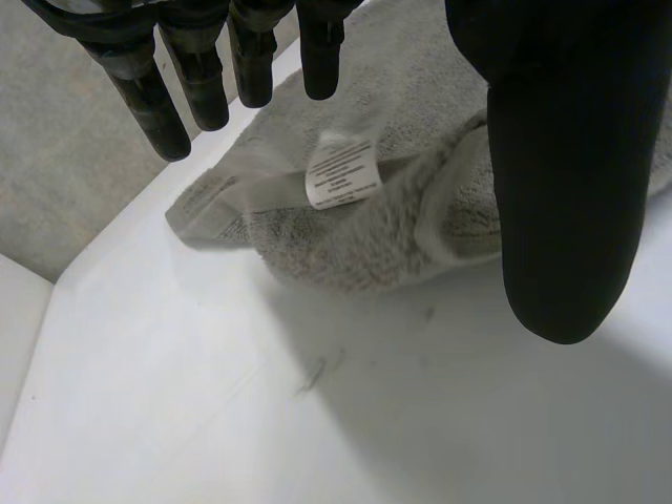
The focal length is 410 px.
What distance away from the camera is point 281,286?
221 mm

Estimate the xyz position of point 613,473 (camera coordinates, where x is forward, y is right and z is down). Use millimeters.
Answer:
(90, 61, 48)

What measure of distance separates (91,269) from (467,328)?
51.9cm

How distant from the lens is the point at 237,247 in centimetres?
28.5

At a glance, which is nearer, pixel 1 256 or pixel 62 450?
pixel 62 450

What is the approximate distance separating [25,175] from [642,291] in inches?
27.56

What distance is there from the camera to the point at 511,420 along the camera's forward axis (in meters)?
0.110

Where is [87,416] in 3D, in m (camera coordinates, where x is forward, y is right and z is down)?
(0.269, -0.164, 0.106)

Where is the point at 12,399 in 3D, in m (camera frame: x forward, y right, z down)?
(0.379, -0.301, 0.134)

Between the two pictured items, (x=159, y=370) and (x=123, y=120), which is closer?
(x=159, y=370)

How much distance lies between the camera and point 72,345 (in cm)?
37.7

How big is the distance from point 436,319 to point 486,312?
0.018 metres

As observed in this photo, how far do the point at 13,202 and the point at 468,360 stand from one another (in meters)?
0.675

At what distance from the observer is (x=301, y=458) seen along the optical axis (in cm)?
14.4

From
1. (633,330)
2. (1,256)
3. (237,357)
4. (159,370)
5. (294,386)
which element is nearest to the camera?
(633,330)

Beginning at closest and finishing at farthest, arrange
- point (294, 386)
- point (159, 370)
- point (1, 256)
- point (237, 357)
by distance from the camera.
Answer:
point (294, 386)
point (237, 357)
point (159, 370)
point (1, 256)

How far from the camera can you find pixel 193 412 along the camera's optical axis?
7.90 inches

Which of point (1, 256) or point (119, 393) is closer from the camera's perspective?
point (119, 393)

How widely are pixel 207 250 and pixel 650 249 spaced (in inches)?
10.88

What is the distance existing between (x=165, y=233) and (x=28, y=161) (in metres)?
0.311

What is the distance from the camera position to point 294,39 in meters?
0.653

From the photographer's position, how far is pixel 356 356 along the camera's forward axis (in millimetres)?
158

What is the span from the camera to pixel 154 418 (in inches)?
8.60
